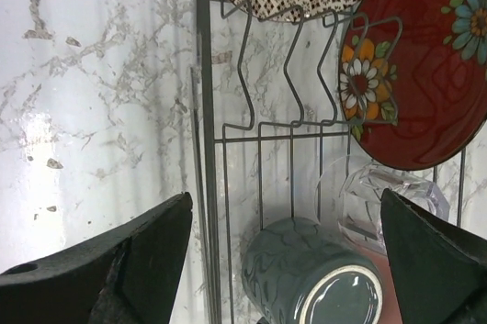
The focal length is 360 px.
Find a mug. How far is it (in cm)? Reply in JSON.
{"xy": [315, 290], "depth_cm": 23.9}
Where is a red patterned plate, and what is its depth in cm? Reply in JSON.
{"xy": [440, 76], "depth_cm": 26.2}
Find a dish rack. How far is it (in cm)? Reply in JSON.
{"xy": [295, 132], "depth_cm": 34.1}
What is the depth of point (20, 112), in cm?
25.0
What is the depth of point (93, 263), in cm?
7.9
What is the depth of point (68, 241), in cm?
27.4
